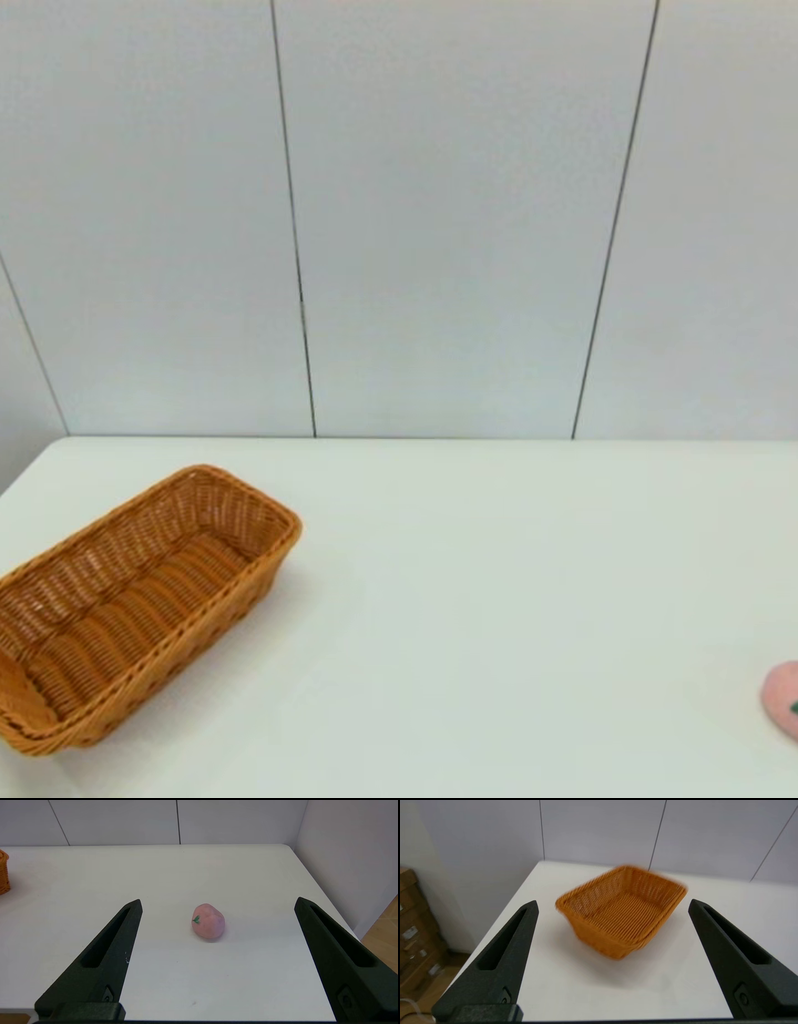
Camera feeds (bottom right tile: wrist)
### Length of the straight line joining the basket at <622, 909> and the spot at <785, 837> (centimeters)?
Approximately 63.4 cm.

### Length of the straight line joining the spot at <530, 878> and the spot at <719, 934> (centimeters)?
Approximately 61.7 cm.

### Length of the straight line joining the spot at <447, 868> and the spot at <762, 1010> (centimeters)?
Approximately 103.7 cm.

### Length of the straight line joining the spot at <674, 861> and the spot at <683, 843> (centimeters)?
Approximately 7.2 cm.

